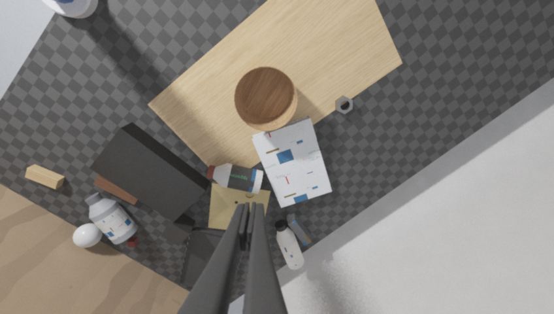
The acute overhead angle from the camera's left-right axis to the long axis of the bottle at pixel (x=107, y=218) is 68 degrees.
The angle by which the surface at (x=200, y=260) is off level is 0 degrees.
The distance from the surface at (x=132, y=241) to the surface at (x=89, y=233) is 9.4 cm.
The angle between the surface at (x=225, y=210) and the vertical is 90 degrees.
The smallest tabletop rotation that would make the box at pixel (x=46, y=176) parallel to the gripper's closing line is 33 degrees.
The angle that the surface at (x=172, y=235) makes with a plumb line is 90 degrees.
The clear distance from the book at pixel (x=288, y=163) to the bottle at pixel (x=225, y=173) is 0.6 cm.
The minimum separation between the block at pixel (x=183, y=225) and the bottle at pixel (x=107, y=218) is 6.7 cm.
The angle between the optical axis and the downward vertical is 24 degrees.
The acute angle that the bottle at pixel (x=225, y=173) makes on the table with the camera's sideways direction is 15 degrees.
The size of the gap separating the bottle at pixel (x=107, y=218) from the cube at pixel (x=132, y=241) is 2.6 cm.
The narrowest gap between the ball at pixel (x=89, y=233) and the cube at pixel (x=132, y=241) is 5.8 cm.
